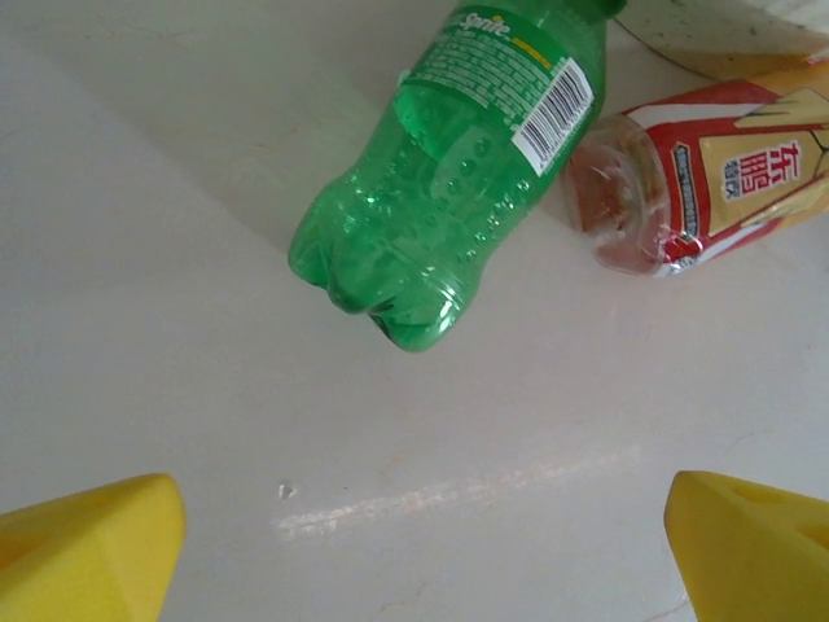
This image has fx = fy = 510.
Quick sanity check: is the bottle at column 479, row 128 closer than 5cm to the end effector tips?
No.
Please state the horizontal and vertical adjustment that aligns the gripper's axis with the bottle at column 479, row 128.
Right by 1.6cm, then up by 5.6cm.
